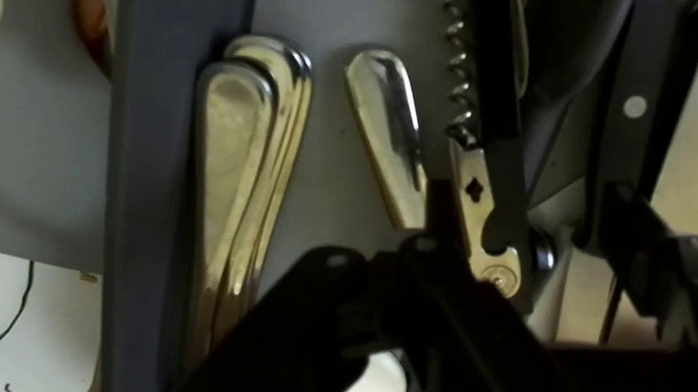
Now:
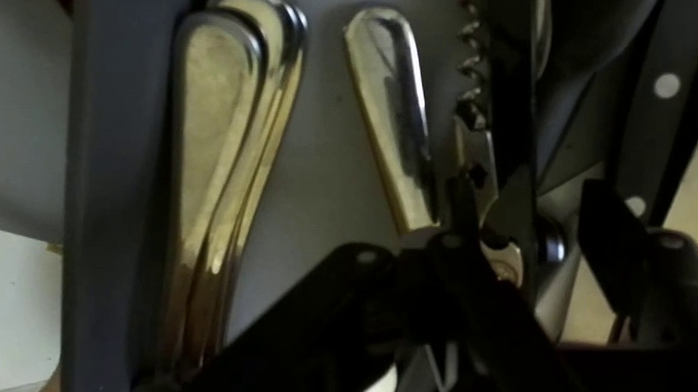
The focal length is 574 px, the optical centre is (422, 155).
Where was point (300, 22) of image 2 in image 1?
[306, 65]
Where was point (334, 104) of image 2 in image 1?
[338, 135]
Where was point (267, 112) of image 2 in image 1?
[279, 145]
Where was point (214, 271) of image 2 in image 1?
[235, 292]
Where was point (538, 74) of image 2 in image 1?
[521, 96]
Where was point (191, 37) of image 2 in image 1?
[210, 84]
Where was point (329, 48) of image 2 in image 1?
[333, 86]
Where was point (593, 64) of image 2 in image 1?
[567, 91]
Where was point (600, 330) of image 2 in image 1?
[591, 330]
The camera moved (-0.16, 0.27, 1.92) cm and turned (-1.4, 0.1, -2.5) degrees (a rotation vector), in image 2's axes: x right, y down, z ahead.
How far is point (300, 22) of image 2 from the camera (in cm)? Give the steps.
In image 1: (306, 65)
Lens distortion: small
With the camera's turn undone = (306, 65) rotated by (1.4, -0.1, 2.5) degrees = (309, 46)
Disparity in y = 46 - 22 = 24 px
Pixels from centre = 46 - 155 = -109 px
Depth = (focal length × move down - pixels from centre × move ahead) / disparity = (574 × 0.27 - (-109) × 1.92) / 24 = (154.98 - (-209.28)) / 24 = 364.26 / 24 = 15.2 cm
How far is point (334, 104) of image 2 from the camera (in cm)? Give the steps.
In image 1: (338, 135)
Lens distortion: small
With the camera's turn undone = (338, 135) rotated by (1.4, -0.1, 2.5) degrees = (338, 117)
Disparity in y = 117 - 104 = 13 px
Pixels from centre = 117 - 155 = -38 px
Depth = (focal length × move down - pixels from centre × move ahead) / disparity = (574 × 0.27 - (-38) × 1.92) / 13 = (154.98 - (-72.96)) / 13 = 227.94 / 13 = 17.5 cm
